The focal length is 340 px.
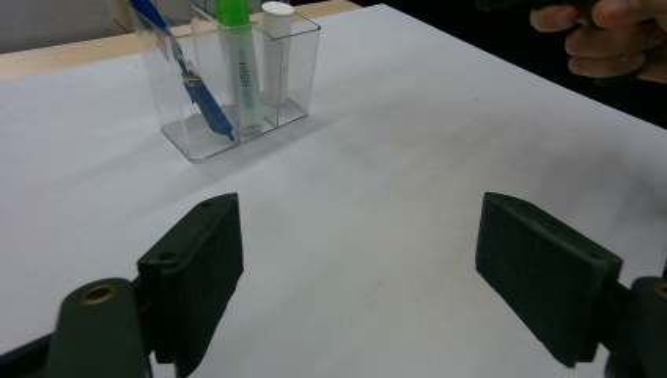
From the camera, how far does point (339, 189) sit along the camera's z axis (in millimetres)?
276

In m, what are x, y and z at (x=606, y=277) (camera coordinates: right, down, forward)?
(0.052, 0.017, 0.064)

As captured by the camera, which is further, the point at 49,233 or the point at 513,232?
the point at 49,233

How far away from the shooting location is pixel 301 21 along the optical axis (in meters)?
0.293

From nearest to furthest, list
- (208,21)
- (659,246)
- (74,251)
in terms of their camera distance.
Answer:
(74,251), (208,21), (659,246)

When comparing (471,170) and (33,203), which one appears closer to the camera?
(33,203)

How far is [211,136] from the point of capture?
0.872ft

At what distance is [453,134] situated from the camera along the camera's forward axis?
1.175 feet

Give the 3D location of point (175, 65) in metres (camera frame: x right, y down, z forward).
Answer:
(-0.099, -0.077, 0.212)

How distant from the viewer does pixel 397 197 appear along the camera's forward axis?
0.281m

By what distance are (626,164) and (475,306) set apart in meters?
0.294

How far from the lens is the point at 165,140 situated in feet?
0.933

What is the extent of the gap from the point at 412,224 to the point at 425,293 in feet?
0.188

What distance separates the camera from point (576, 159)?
0.362 meters

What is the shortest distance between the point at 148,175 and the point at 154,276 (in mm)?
221

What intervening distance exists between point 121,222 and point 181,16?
155 mm

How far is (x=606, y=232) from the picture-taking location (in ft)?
0.954
